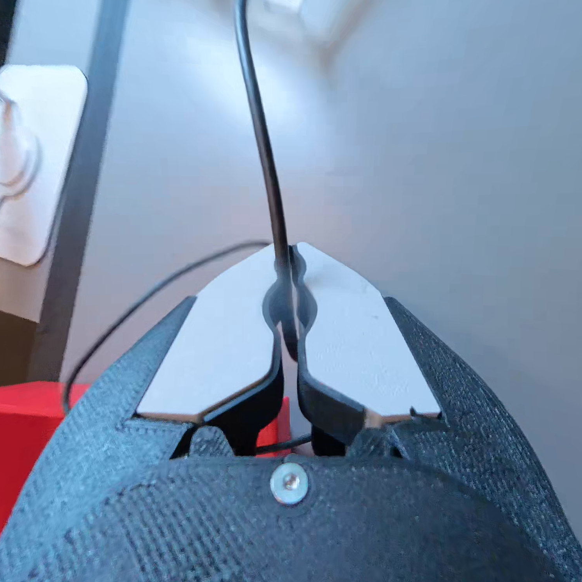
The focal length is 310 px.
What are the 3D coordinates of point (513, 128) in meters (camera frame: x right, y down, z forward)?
(0.147, -0.108, 0.199)

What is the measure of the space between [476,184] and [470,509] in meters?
0.213

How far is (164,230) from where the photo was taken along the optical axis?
0.292 meters

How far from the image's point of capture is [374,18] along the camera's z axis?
229 mm

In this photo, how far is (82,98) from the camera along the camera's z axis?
328 mm

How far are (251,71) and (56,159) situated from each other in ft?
1.011

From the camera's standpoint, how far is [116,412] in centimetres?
6.6

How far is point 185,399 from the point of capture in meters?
0.069

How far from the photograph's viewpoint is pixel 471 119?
20.7 centimetres

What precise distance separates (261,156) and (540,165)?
18.3 centimetres

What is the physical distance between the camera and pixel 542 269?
0.195 m

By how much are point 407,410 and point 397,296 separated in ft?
0.546

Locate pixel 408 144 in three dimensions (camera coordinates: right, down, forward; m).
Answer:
(0.086, -0.108, 0.221)

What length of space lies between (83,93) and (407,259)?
38.0 centimetres

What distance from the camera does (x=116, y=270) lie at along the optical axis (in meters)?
0.310

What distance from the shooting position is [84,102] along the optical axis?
33.0 cm

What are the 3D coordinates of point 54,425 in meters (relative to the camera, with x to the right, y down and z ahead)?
(-0.239, 0.133, 0.330)
